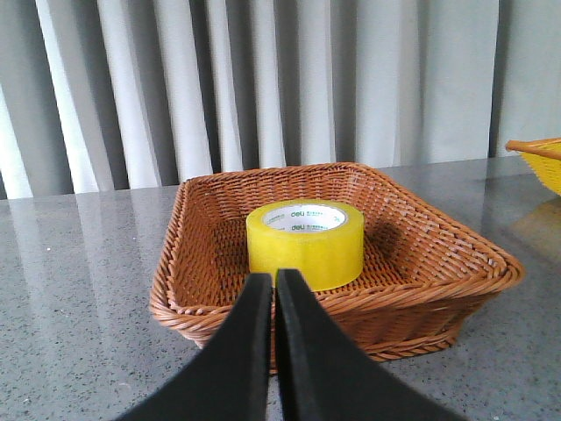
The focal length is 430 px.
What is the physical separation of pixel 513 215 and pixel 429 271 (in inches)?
9.87

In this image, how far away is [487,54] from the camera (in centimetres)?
74.3

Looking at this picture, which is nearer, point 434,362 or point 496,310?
point 434,362

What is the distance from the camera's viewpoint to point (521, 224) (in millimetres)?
515

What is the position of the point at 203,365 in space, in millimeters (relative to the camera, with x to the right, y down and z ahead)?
(-13, 29, 71)

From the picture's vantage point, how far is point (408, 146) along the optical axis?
2.664 feet

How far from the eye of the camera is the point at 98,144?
2.436ft

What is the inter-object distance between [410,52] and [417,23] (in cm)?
4.8

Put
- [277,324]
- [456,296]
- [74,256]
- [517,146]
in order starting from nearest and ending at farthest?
[277,324] → [456,296] → [74,256] → [517,146]

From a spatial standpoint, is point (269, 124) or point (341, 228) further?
point (269, 124)

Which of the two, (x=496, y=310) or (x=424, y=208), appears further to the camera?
(x=424, y=208)

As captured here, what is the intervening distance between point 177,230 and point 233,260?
7.8cm

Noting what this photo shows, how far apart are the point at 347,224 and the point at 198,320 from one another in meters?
0.180

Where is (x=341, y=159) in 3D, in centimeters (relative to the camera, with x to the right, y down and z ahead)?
(11.6, -6.1, 82.8)

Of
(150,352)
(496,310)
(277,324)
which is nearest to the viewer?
(277,324)

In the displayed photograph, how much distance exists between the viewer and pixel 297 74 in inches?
29.44

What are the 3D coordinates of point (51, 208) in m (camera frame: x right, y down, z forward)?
(-0.357, 0.027, 0.673)

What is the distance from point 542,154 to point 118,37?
64.2 centimetres

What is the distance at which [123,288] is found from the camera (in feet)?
1.360

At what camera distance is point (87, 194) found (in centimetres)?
73.8

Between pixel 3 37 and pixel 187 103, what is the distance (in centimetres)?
29.2

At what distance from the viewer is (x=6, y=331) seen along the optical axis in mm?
356

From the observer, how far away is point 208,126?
2.530ft
